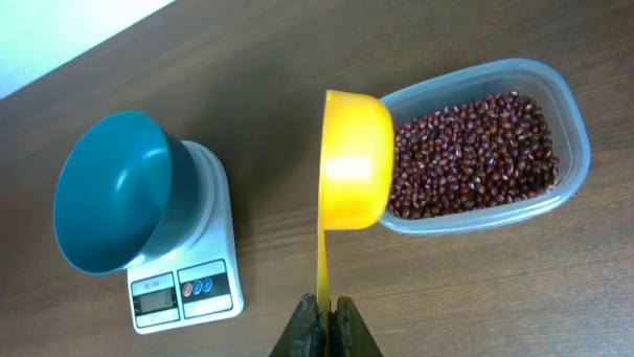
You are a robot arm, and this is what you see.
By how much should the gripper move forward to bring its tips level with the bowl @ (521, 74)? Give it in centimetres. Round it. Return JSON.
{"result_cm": 20}
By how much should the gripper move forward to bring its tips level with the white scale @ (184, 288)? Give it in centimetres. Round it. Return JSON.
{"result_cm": 23}
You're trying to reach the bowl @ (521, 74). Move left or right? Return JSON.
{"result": "right"}
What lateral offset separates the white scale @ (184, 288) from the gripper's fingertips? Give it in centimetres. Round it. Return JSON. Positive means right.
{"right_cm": -17}
